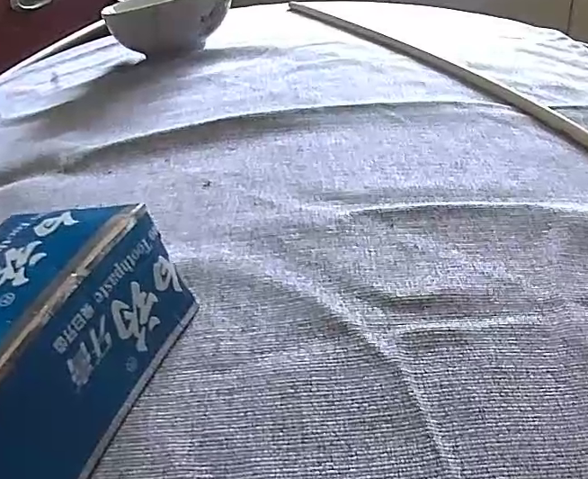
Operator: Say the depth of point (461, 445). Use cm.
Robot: 12.5 centimeters
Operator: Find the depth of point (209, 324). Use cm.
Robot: 17.2 centimeters
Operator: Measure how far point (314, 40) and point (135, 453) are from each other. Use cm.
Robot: 39.2 centimeters
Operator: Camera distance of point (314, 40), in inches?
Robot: 17.8 inches
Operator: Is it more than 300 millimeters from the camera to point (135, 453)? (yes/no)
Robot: No
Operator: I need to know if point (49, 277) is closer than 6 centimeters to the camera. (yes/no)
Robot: No
